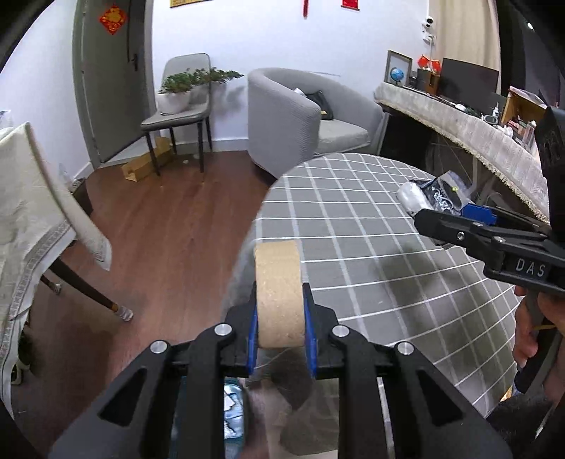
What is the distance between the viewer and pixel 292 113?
0.812 meters

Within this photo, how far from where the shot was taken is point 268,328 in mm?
89

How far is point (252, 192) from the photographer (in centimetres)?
120.5

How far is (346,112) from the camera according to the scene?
3.883 feet

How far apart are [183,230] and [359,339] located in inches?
40.37

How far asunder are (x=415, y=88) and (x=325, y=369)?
6.507ft

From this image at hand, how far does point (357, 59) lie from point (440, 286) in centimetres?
171.2

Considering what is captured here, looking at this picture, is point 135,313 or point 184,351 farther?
point 135,313

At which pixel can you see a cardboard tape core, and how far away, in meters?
(278, 290), 0.094 meters

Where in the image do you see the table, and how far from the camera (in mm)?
(353, 212), 273 mm

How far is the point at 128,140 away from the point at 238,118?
148.8cm

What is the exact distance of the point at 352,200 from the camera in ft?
0.959

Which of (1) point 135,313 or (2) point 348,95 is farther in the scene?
(2) point 348,95

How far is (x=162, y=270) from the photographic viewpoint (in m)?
0.789

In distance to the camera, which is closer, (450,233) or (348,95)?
(450,233)

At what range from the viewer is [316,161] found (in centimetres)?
37.1

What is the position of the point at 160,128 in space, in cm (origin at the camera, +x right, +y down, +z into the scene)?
(-69.2, -60.5, 100.1)

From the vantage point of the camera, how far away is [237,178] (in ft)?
4.316

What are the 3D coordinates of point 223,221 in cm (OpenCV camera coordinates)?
(-27.5, -5.7, 101.9)
